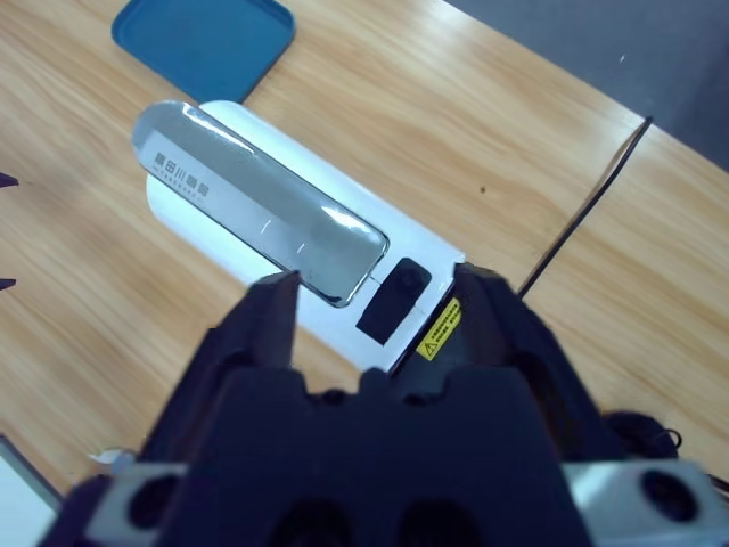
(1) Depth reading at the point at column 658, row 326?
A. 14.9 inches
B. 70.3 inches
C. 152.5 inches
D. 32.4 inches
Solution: A.
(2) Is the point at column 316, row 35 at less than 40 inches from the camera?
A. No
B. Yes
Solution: B.
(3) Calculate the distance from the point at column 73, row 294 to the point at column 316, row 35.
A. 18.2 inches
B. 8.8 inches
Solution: A.
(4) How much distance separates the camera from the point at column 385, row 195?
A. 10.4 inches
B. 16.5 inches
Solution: B.
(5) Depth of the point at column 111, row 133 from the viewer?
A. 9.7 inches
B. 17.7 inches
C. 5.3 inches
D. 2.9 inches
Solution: B.
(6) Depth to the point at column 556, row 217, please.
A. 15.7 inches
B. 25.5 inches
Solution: A.
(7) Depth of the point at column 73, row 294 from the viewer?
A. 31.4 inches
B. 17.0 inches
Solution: B.
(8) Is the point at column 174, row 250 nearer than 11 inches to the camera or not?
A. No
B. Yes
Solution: A.
